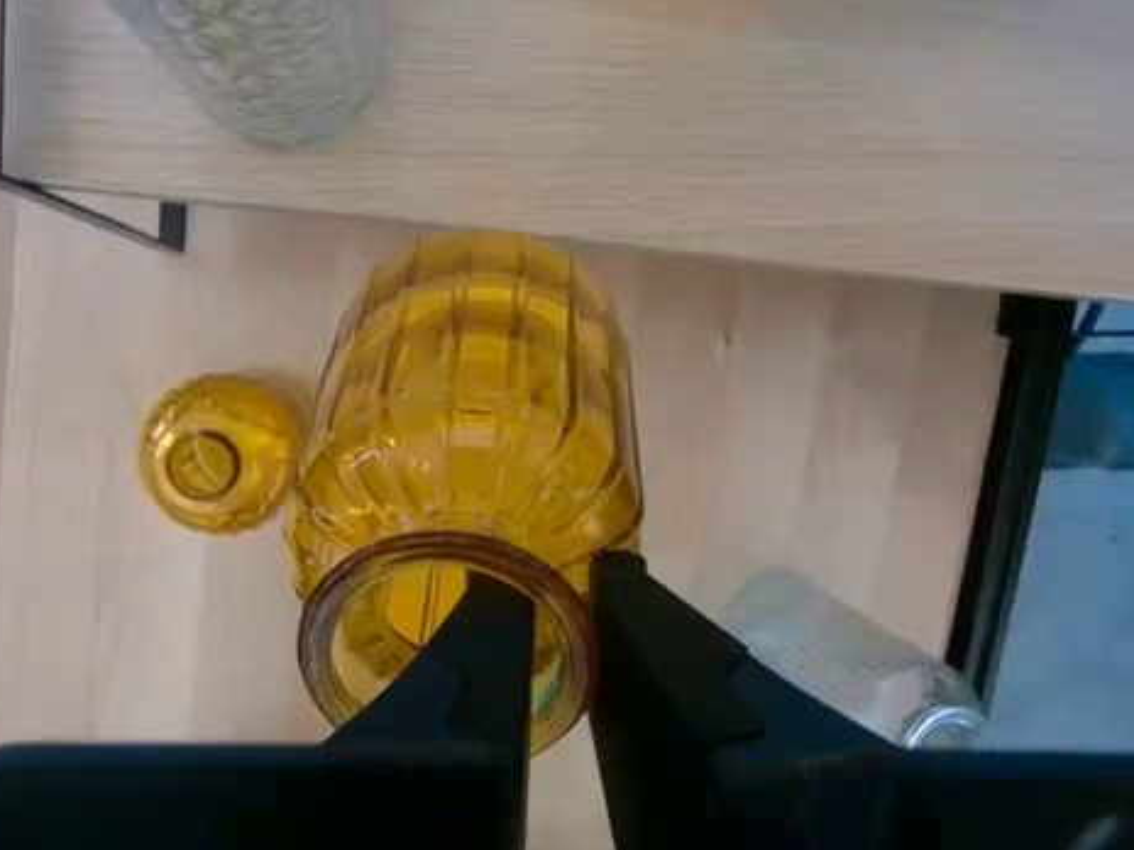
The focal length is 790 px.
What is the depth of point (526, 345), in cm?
12.0
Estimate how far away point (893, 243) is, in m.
0.227
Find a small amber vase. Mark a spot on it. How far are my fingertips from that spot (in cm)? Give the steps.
Where the fingertips would meet: pixel (552, 583), depth: about 11.0 cm
Small amber vase: pixel (468, 462), depth: about 9.9 cm
Forward = object depth - fingertip depth = 9.9 - 11.0 = -1.1 cm
Right of the fingertips: about -1.1 cm
Down from the fingertips: about -1.7 cm
Total distance = sqrt(forward^2 + right^2 + down^2) = sqrt((-1.1)^2 + (-1.1)^2 + (-1.7)^2) = 2.3 cm
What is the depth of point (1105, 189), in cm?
23.0
